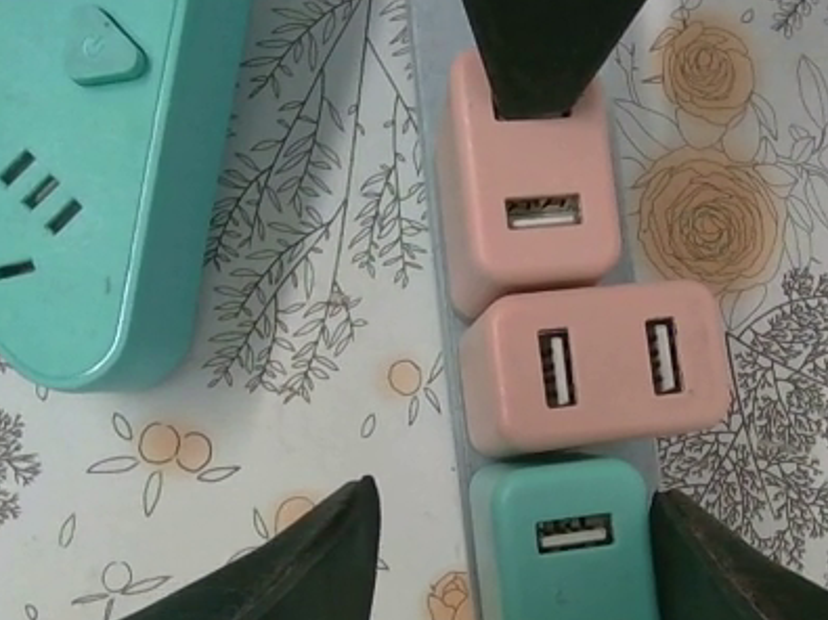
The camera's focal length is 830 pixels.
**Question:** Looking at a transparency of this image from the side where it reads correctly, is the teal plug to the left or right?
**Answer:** right

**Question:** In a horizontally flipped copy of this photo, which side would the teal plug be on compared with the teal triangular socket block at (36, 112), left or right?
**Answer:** left

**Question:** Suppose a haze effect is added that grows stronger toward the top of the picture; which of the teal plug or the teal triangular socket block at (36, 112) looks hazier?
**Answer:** the teal triangular socket block

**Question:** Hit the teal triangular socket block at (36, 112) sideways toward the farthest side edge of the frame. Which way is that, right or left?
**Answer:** right

